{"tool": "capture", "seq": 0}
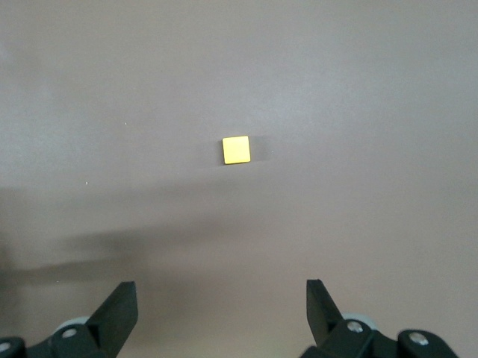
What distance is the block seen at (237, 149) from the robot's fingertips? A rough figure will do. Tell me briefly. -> Around 43 centimetres, I'd say.
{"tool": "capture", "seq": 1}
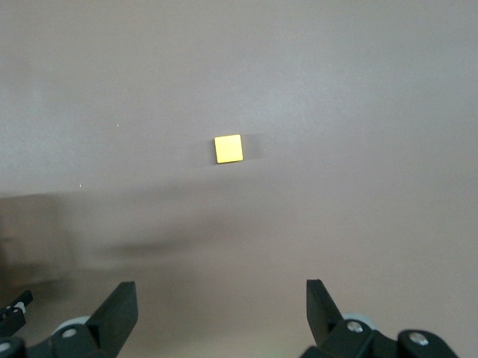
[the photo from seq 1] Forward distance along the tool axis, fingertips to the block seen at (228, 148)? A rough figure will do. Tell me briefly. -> 42 centimetres forward.
